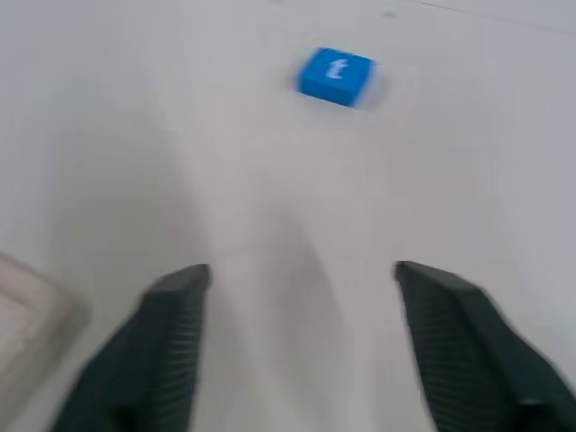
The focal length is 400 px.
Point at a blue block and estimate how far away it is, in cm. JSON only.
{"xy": [335, 75], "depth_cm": 19.8}
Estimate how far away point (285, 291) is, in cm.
14.2
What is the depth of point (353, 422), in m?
0.115
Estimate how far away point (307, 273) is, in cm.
14.6
